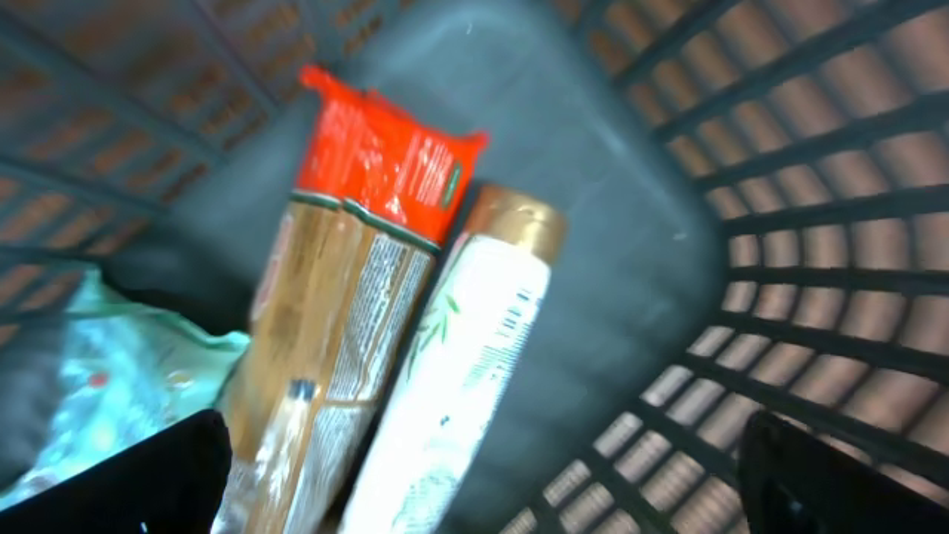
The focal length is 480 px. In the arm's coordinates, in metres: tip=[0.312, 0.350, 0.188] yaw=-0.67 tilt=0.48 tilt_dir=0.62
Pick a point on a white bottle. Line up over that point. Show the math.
White bottle: at (467, 356)
Spot straight below the gripper: (434, 346)
Offset right in the picture ≈ 0.014 m
Offset up in the picture ≈ -0.004 m
Picture right, in the arm's axes = (cos(yaw), sin(yaw)) = (cos(-0.67), sin(-0.67)) = (0.784, -0.621)
Picture up, in the arm's axes = (-sin(yaw), cos(yaw)) = (0.621, 0.784)
Move = offset right × picture right + offset up × picture up = 0.014 × (0.784, -0.621) + (-0.004) × (0.621, 0.784) = (0.008, -0.012) m
New position = tip + move = (0.312, 0.350) + (0.008, -0.012) = (0.320, 0.338) m
Length of the move = √(0.008² + (-0.012)²) = 0.014 m
Lined up before moving (within 0.02 m)? 0.014 < 0.02, so yes
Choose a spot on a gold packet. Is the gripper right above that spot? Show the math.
Gold packet: at (356, 282)
Spot straight below the gripper: (434, 346)
Offset right in the picture ≈ -0.035 m
Offset up in the picture ≈ 0.027 m
Picture right, in the arm's axes = (cos(yaw), sin(yaw)) = (cos(-0.67), sin(-0.67)) = (0.784, -0.621)
Picture up, in the arm's axes = (-sin(yaw), cos(yaw)) = (0.621, 0.784)
Move = offset right × picture right + offset up × picture up = -0.035 × (0.784, -0.621) + 0.027 × (0.621, 0.784) = (-0.011, 0.043) m
New position = tip + move = (0.312, 0.350) + (-0.011, 0.043) = (0.301, 0.393) m
Length of the move = √((-0.011)² + 0.043²) = 0.044 m
Lined up (within 0.02 m)? 0.044 ≥ 0.02, so no
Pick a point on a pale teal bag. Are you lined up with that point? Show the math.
Pale teal bag: at (103, 370)
Spot straight below the gripper: (434, 346)
Offset right in the picture ≈ -0.145 m
Offset up in the picture ≈ -0.012 m
Picture right, in the arm's axes = (cos(yaw), sin(yaw)) = (cos(-0.67), sin(-0.67)) = (0.784, -0.621)
Picture up, in the arm's axes = (-sin(yaw), cos(yaw)) = (0.621, 0.784)
Move = offset right × picture right + offset up × picture up = -0.145 × (0.784, -0.621) + (-0.012) × (0.621, 0.784) = (-0.121, 0.081) m
New position = tip + move = (0.312, 0.350) + (-0.121, 0.081) = (0.191, 0.431) m
Length of the move = √((-0.121)² + 0.081²) = 0.146 m
Lined up (within 0.02 m)? 0.146 ≥ 0.02, so no
